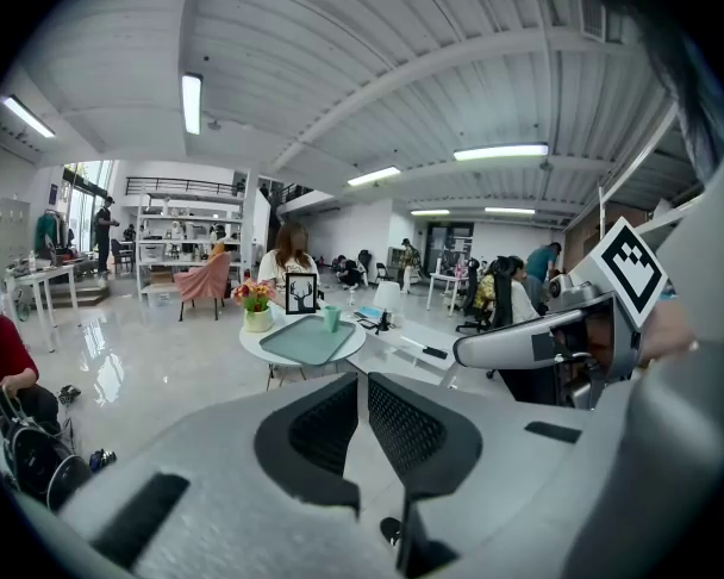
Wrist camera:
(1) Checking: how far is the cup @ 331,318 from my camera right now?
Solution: Roughly 67.0 cm from the viewpoint.
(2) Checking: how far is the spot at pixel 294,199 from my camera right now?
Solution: Roughly 575.0 cm from the viewpoint.
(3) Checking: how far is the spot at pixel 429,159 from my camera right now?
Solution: Roughly 280.9 cm from the viewpoint.
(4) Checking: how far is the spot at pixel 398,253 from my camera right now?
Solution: Roughly 539.0 cm from the viewpoint.
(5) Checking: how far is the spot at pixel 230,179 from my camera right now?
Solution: Roughly 342.3 cm from the viewpoint.
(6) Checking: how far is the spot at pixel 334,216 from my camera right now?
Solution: Roughly 600.6 cm from the viewpoint.
